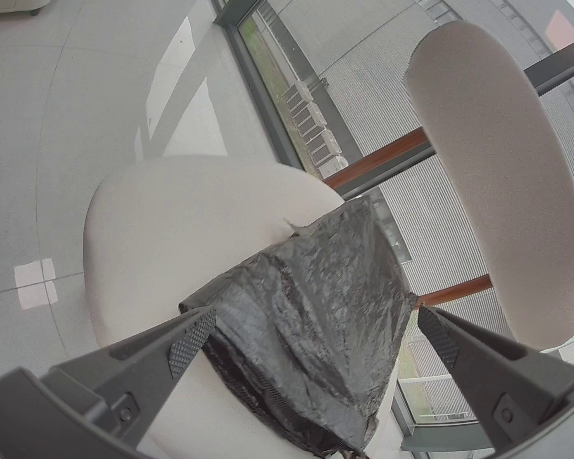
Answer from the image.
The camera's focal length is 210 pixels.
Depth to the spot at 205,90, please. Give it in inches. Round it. 30 in.
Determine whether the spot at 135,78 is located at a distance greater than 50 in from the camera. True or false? False.
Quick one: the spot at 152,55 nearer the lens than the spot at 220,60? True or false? True.
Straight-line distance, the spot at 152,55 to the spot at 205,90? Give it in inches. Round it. 10 in.
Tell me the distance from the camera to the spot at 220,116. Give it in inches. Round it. 30 in.
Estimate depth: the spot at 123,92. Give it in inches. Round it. 20 in.
